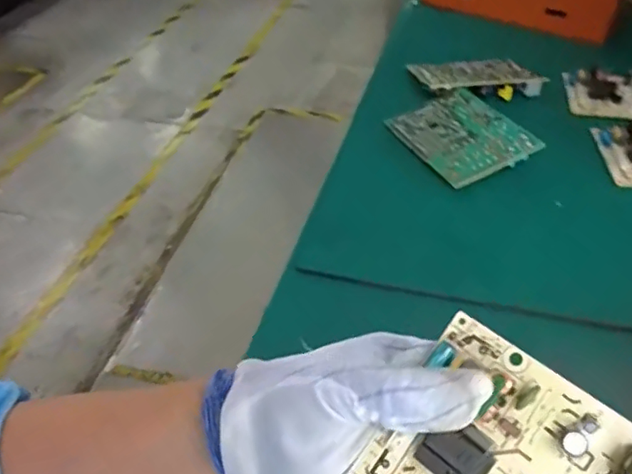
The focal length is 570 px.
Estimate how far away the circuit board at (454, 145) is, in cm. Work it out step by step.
Edges: (384, 121), (544, 147)
Real size ≈ 16.8 cm
Size in pixels = √((544 - 384)² + (147 - 121)²) = 162 px
Depth = focal length × real size / size in pixels = 570 × 16.8 / 162 = 59.1 cm
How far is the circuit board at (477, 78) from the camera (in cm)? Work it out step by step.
Edges: (409, 71), (549, 80)
Real size ≈ 16.7 cm
Size in pixels = √((549 - 409)² + (80 - 71)²) = 140 px
Depth = focal length × real size / size in pixels = 570 × 16.7 / 140 = 68.0 cm
